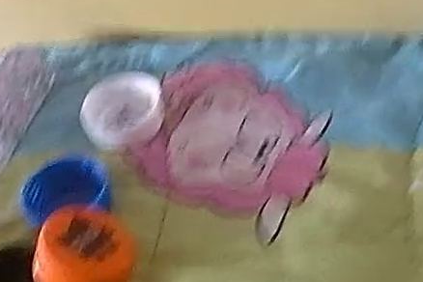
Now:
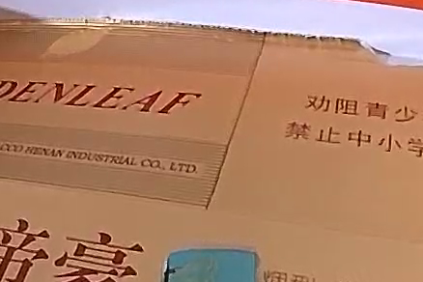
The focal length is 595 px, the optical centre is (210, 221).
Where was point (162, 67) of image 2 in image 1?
out of view
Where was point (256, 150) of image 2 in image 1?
out of view
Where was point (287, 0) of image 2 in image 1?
out of view
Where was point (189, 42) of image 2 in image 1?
out of view
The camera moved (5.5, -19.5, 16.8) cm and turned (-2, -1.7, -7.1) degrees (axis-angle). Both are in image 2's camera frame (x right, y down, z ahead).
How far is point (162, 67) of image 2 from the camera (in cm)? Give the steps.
Match in image 1: out of view, so can't triangulate
Estimated depth ≈ 20.3 cm
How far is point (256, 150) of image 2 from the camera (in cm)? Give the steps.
Match in image 1: out of view, so can't triangulate
Estimated depth ≈ 17.4 cm
